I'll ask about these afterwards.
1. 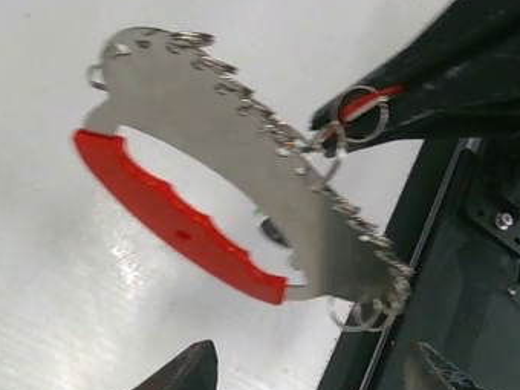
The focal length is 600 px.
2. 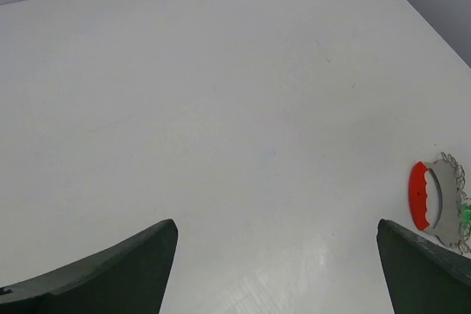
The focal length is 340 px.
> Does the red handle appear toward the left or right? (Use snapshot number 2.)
right
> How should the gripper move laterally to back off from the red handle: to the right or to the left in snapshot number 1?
right
